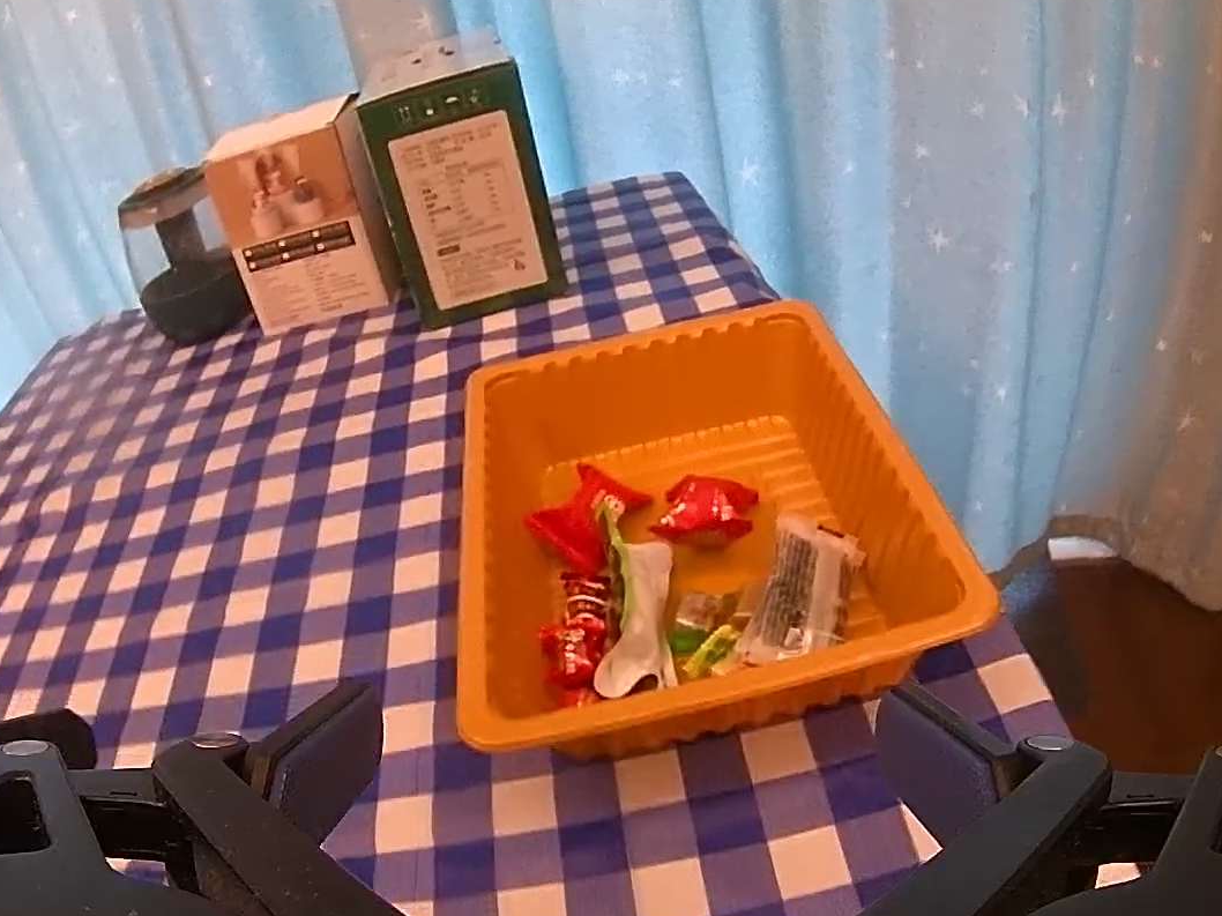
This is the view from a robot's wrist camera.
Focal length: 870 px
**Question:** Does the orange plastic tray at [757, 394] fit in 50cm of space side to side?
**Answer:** Yes.

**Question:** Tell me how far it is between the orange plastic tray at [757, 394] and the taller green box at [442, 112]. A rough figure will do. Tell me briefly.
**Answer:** roughly 32cm

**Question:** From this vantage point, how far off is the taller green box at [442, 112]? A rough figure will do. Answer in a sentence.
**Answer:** Its depth is about 60cm.

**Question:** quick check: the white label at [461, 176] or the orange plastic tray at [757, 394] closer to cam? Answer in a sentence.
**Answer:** The orange plastic tray is nearer.

